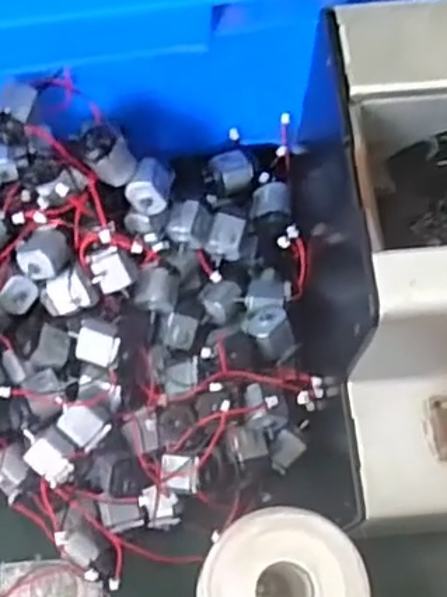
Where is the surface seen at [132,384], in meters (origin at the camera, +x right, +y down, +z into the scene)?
(-0.041, 0.039, 0.350)

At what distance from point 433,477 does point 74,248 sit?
7.10 inches

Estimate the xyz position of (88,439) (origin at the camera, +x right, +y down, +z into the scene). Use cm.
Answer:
(-5.8, 6.1, 33.5)

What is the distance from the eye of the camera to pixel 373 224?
27.1 cm

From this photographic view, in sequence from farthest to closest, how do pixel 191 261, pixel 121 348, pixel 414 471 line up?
pixel 191 261
pixel 121 348
pixel 414 471

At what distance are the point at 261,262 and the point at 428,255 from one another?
0.14m

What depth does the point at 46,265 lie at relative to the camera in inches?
13.69

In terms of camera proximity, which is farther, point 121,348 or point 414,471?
point 121,348

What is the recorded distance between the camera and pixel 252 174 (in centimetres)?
40.0

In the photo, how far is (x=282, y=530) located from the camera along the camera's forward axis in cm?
30.4

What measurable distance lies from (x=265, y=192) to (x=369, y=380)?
0.12 metres

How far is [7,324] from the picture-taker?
0.36m

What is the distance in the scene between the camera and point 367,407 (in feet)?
1.01

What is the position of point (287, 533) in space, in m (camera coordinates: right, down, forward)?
(0.025, 0.093, 0.304)

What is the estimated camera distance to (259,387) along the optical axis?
346 mm

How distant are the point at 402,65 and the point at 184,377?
154mm

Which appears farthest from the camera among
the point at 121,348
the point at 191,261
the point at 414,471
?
the point at 191,261

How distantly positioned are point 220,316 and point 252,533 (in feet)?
0.37

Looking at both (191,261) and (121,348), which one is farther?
(191,261)

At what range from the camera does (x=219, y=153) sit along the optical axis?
408mm

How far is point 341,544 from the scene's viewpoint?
0.993ft

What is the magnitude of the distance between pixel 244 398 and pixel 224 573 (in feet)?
0.27
